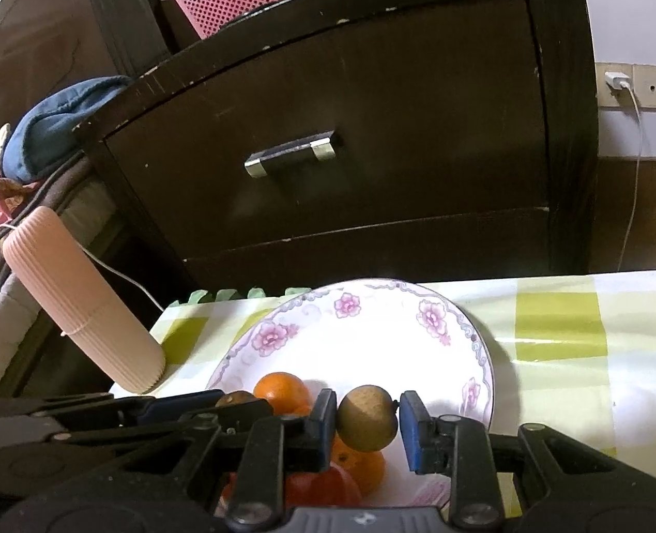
Q1. Say the depth of the red fruit at pixel x=321, y=486.
A1. roughly 13.6 centimetres

Q2. What is the depth separation between the spot at x=562, y=52 and the spot at x=206, y=195, the farther of the two?
A2. roughly 19.2 centimetres

Q3. Tell me the distance between the camera and the plate at pixel x=387, y=333.
A3. roughly 24.5 centimetres

